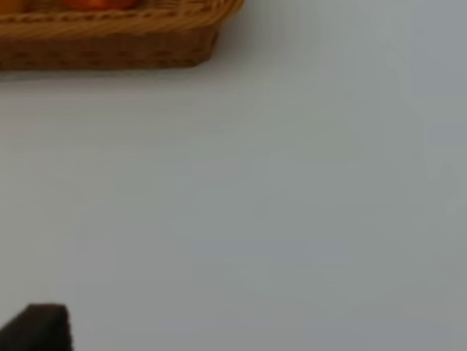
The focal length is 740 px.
> how far from the tan basket @ (64, 50) are the gripper tips right now
(Unit: cm) Answer in JSON.
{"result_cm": 43.8}
